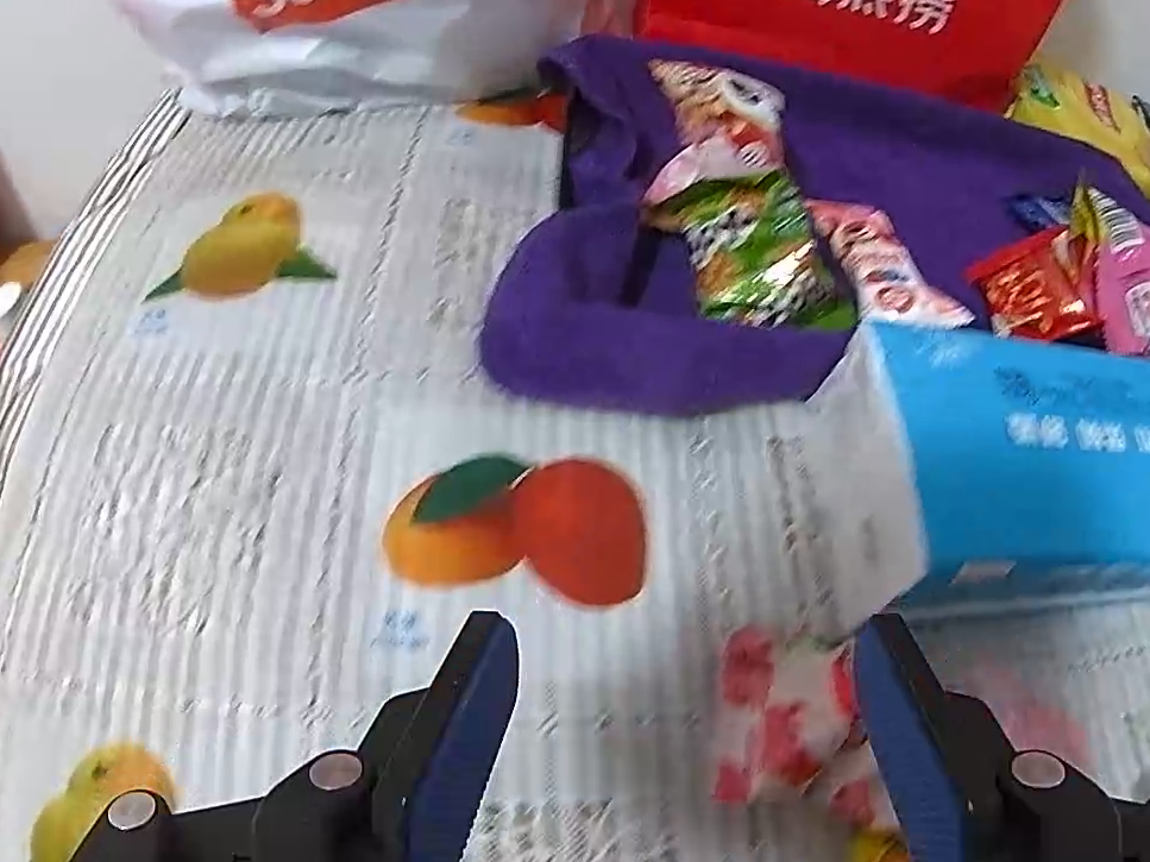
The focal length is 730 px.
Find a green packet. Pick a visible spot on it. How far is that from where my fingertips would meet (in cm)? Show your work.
Where the fingertips would meet: pixel (684, 633), depth ≈ 13.1 cm
Green packet: pixel (760, 268), depth ≈ 25.6 cm
Forward = object depth − fingertip depth = 25.6 − 13.1 = 12.5 cm
Right of the fingertips ≈ 2.7 cm
Down from the fingertips ≈ -9.7 cm
Total distance = √(forward² + right² + down²) = √(12.5² + 2.7² + (-9.7)²) = 16.1 cm
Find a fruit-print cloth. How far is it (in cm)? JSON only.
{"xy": [159, 562], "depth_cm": 18.7}
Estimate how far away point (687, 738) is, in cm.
19.6
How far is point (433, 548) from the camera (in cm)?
21.3
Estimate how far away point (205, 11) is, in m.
0.25
